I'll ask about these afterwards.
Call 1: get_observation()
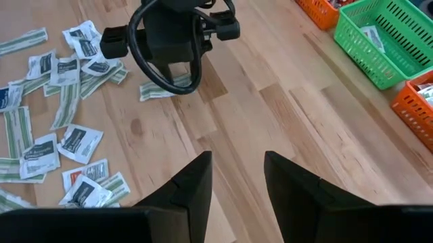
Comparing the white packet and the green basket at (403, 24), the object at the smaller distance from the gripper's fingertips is the white packet.
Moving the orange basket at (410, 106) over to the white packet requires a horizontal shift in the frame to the left.
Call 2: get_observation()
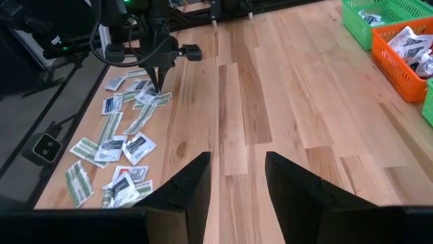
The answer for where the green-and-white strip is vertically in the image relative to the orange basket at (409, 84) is down.
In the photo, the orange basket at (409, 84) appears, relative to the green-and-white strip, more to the right.
